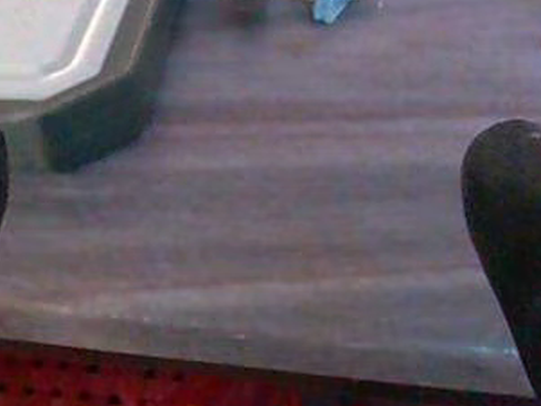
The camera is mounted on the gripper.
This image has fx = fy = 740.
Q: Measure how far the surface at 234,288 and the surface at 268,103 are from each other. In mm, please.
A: 67 mm
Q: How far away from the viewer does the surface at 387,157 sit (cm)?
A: 19.8 cm
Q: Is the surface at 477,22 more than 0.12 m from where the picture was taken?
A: yes
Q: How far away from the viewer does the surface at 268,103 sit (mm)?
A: 214 mm
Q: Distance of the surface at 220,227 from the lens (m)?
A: 0.181 m
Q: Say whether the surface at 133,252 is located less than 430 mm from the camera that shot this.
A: yes
